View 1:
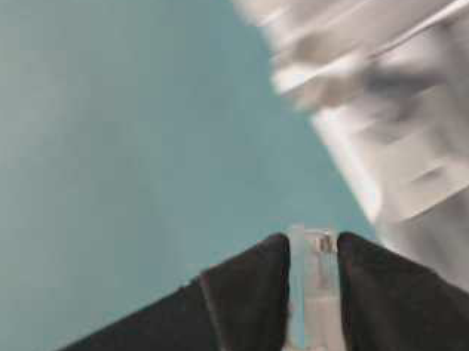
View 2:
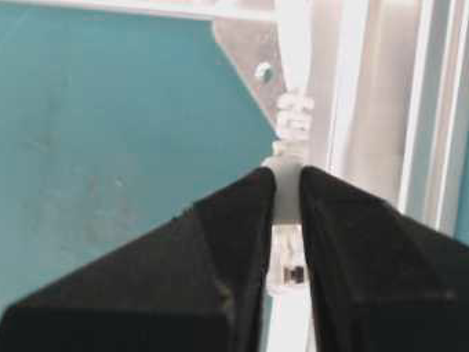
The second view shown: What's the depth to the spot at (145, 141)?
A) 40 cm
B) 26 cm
B) 26 cm

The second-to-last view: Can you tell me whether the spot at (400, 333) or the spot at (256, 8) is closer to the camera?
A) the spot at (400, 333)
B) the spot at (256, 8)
A) the spot at (400, 333)

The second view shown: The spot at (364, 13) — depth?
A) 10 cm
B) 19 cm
B) 19 cm

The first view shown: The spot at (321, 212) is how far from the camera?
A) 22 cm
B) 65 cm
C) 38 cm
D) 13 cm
A) 22 cm

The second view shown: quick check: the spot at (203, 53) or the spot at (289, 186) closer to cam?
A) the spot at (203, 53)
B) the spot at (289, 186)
B) the spot at (289, 186)

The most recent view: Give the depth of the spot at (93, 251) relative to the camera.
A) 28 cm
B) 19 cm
A) 28 cm

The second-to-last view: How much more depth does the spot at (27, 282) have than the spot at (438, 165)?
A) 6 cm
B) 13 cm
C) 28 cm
A) 6 cm

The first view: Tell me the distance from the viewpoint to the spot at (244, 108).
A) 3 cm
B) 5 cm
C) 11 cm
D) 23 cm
D) 23 cm

